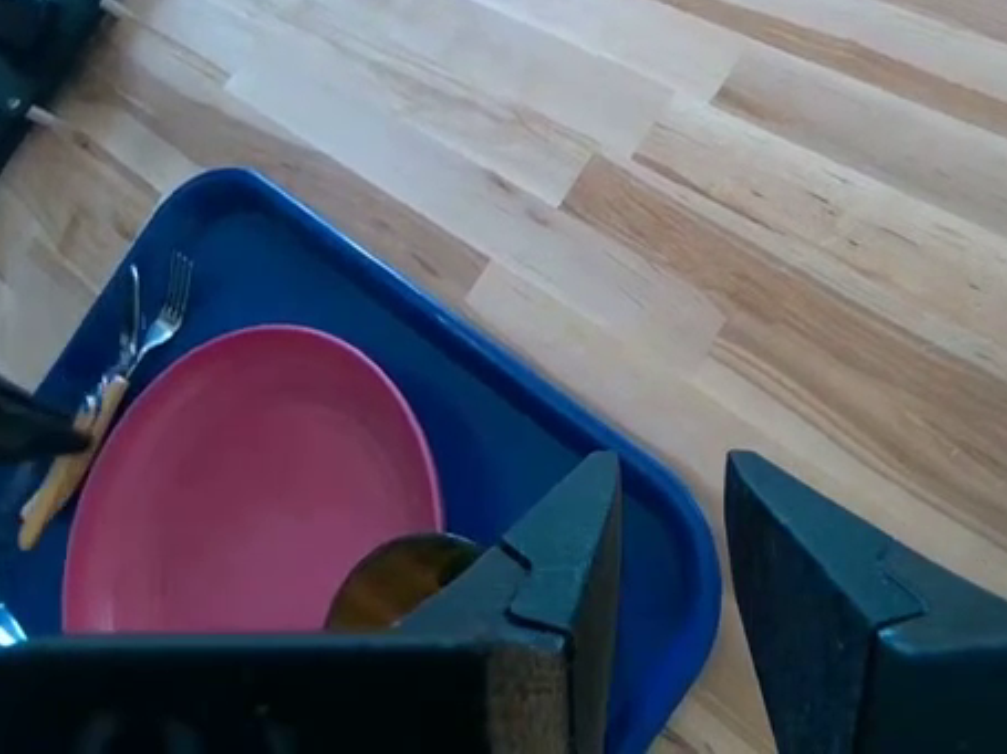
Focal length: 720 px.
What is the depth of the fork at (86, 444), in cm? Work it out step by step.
Actual span ~ 22.1 cm
Opposite edges: (24, 550), (192, 266)
Span in pixels = sqrt((192 - 24)**2 + (550 - 266)**2) = 330 px
Depth = focal length * actual span / span in pixels = 720 * 22.1 / 330 = 48.2 cm
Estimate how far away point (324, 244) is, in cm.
44.4
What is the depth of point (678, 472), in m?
0.35
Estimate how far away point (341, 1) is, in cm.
51.0
